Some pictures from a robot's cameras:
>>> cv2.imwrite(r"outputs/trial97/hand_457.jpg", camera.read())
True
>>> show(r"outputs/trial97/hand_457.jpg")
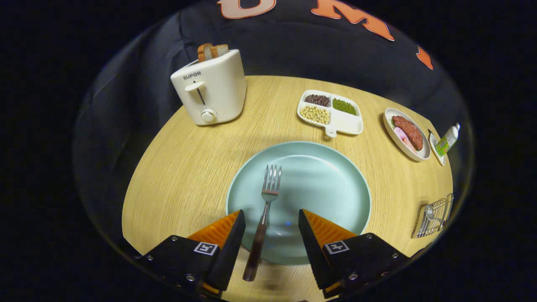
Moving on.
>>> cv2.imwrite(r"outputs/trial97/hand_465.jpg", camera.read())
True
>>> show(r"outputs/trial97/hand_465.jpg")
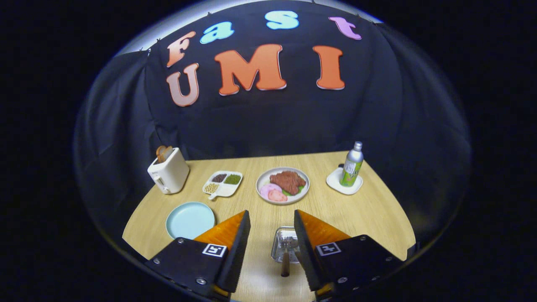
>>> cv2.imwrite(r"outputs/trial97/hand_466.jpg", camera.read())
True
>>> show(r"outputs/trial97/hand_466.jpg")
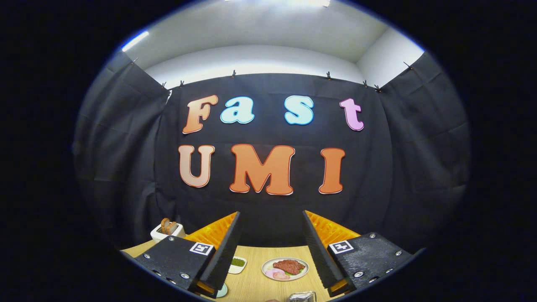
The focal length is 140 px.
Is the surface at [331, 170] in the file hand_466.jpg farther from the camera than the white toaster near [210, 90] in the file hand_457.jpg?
yes
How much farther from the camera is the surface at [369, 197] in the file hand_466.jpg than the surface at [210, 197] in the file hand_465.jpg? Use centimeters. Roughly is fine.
24 cm
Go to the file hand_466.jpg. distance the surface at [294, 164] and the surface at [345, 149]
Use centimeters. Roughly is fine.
34 cm
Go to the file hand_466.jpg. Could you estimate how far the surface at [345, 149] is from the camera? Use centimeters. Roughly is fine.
77 cm
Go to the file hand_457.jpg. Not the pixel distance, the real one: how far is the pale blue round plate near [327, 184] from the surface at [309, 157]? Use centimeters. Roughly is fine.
6 cm
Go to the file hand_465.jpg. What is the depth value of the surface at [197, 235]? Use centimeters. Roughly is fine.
33 cm
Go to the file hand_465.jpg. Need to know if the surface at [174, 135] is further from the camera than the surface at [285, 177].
yes
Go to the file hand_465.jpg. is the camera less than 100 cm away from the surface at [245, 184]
yes
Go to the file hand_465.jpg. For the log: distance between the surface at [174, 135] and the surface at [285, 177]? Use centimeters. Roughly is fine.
87 cm
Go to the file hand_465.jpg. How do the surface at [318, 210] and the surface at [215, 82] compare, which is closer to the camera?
the surface at [318, 210]
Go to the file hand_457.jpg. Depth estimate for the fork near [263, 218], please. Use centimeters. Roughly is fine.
16 cm
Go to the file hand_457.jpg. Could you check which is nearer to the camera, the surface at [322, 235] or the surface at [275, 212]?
the surface at [322, 235]
